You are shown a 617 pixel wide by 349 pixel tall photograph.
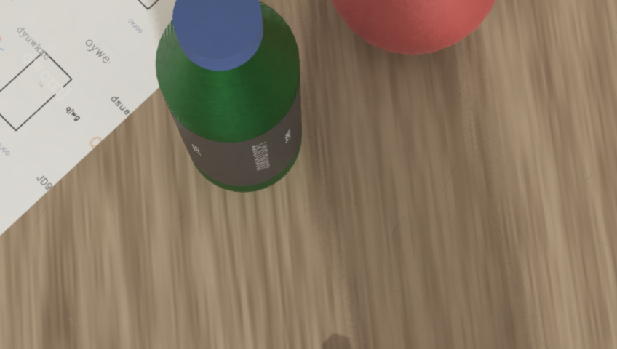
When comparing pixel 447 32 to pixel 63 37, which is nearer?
pixel 447 32

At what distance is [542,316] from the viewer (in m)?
0.525

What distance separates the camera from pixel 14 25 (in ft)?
1.822

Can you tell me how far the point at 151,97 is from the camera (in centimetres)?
54.8

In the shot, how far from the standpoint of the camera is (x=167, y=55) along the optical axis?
0.418 metres

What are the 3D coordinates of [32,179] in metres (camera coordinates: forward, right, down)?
(0.539, -0.130, 0.003)

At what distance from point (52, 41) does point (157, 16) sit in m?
0.052

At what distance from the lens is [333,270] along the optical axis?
53.0 cm

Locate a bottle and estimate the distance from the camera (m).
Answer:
(233,90), 0.408 m

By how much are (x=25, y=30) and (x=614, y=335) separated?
313 millimetres

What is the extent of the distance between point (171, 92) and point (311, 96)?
0.135 meters

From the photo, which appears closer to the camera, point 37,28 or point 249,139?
point 249,139

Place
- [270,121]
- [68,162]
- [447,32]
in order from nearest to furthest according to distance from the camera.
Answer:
[270,121], [447,32], [68,162]

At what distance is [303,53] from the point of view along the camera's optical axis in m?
0.552

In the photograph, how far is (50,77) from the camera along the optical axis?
55.0 cm

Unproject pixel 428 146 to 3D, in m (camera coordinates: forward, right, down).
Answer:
(0.542, 0.057, -0.013)

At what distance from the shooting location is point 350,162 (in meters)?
0.541
